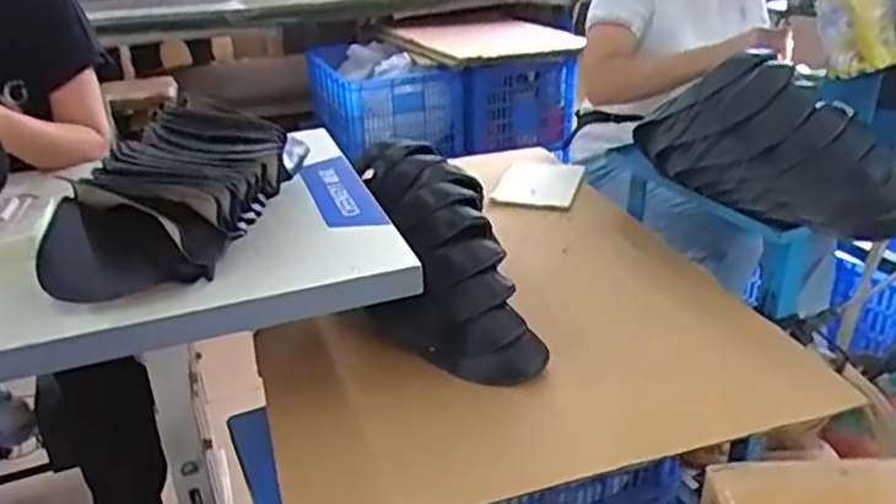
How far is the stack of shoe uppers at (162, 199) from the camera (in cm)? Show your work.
Endpoints: (234, 109), (84, 303)
Physical size ≈ 28.8 cm
Size in pixels = √((234 - 84)² + (303 - 109)²) = 245 px
Focal length ≈ 750 px
Distance = focal length × physical size / size in pixels = 750 × 28.8 / 245 = 88.2 cm
